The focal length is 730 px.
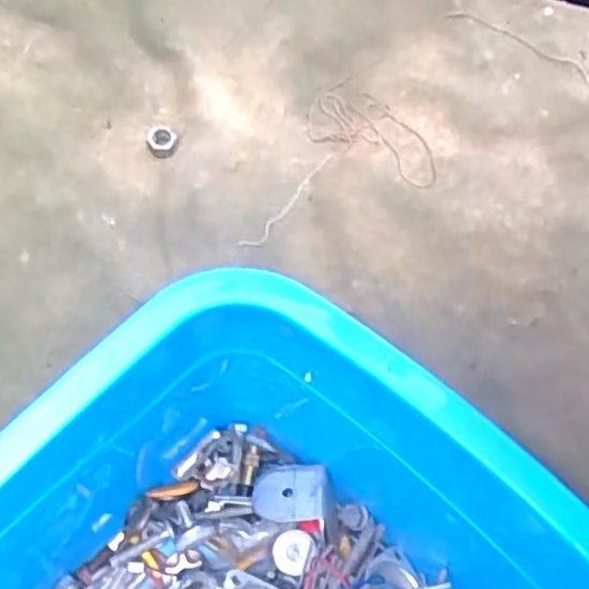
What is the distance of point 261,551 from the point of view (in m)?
0.456

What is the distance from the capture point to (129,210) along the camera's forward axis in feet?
1.771

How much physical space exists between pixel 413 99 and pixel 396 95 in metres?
0.014

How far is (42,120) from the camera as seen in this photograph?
22.01 inches

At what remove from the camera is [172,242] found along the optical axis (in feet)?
1.750

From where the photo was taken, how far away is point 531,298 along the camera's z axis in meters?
0.538

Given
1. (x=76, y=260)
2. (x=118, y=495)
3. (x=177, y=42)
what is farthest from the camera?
(x=177, y=42)

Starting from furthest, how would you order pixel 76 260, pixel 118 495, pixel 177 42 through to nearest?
pixel 177 42
pixel 76 260
pixel 118 495

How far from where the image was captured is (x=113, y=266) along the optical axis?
528 mm

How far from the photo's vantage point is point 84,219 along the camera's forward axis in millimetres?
534

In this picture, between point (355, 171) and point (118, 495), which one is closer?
point (118, 495)

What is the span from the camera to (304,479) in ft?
1.446

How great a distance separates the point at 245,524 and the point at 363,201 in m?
0.254

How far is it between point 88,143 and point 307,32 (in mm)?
197

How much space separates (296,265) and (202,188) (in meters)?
0.089

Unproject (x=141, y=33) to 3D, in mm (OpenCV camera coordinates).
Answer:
(-124, -211, 594)

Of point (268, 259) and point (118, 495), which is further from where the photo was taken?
point (268, 259)

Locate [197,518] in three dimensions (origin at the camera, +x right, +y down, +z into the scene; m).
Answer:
(-0.061, 0.140, 0.450)

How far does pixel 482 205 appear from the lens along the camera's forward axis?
55.9cm

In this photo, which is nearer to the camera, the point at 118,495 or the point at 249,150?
the point at 118,495

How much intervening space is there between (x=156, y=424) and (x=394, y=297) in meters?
0.195

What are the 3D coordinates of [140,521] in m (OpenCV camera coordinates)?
(-0.096, 0.141, 0.449)
